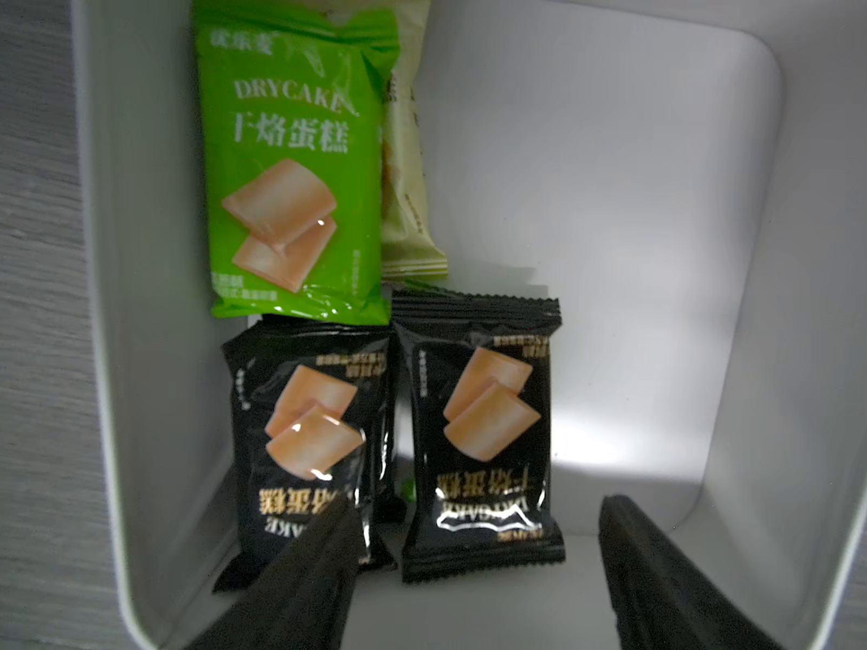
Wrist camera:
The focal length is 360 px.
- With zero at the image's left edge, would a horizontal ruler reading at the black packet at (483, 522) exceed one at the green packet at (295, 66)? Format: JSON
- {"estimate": "yes"}
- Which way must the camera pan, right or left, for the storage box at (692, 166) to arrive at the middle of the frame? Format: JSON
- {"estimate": "right"}
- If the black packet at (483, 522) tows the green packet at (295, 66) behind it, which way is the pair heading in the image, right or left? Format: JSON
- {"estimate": "right"}
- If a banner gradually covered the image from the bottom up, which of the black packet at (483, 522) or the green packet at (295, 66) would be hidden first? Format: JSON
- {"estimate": "the black packet"}
